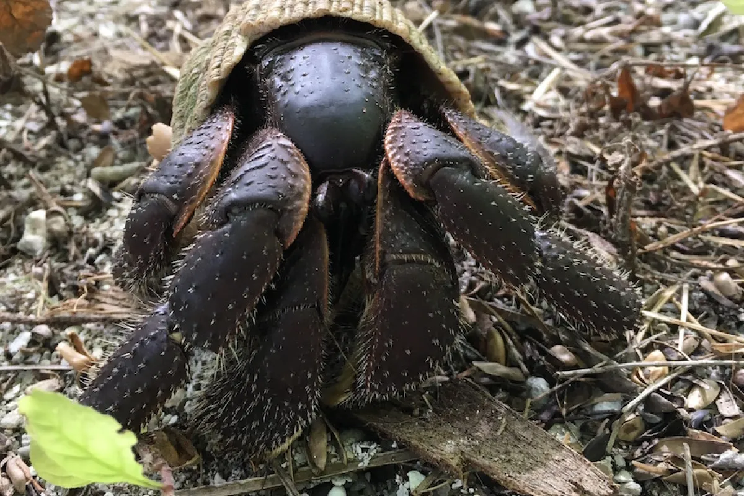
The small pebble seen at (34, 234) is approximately 0.5 centimetres in width.
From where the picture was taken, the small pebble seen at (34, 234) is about 23.1 centimetres away.
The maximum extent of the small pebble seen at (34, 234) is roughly 1.0 centimetres.
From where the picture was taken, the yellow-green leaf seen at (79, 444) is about 14.2 centimetres away.
